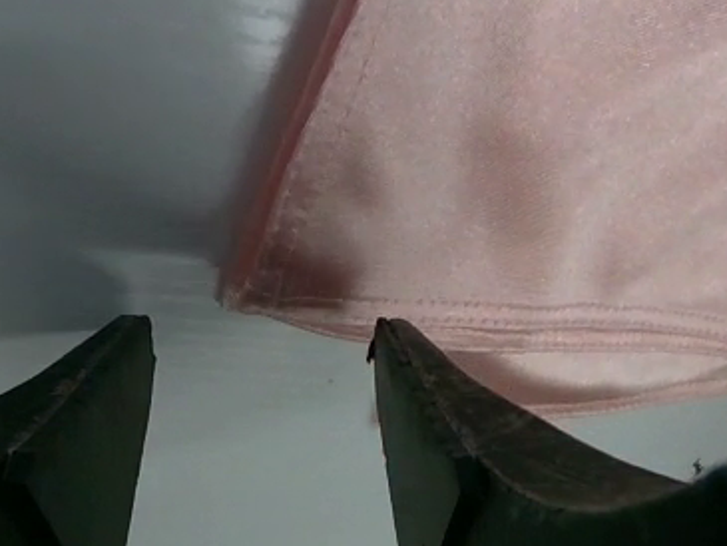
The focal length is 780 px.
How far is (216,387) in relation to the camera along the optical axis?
17.2cm

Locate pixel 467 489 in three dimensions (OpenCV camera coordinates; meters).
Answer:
(0.009, 0.020, 0.074)

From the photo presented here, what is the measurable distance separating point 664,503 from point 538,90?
0.124m

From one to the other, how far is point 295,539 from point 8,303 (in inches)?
4.68

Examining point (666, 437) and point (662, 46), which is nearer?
point (662, 46)

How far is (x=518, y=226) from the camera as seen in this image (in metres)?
0.177

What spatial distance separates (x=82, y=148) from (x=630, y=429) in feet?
0.653

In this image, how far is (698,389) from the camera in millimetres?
257

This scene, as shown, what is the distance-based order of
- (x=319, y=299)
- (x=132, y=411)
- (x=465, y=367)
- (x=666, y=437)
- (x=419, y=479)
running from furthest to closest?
(x=666, y=437) > (x=465, y=367) > (x=319, y=299) > (x=132, y=411) > (x=419, y=479)

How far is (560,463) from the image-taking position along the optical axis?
8.0cm

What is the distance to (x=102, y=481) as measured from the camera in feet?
0.348

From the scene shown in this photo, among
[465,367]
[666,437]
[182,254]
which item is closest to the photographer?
[182,254]

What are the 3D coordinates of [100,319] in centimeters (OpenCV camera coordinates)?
(-5.1, 0.9, 14.8)

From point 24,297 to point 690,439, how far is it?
8.99 inches

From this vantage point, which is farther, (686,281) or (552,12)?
(686,281)

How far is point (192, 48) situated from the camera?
12.2 centimetres

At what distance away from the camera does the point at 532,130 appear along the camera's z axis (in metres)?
0.160

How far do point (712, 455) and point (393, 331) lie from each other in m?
0.209

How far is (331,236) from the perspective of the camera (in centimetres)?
15.8

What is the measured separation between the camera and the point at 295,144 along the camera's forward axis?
0.141m

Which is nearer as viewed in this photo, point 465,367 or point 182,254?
point 182,254

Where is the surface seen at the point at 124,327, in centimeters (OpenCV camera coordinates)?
(-4.1, 0.9, 13.0)

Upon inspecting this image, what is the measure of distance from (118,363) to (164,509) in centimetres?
8.8
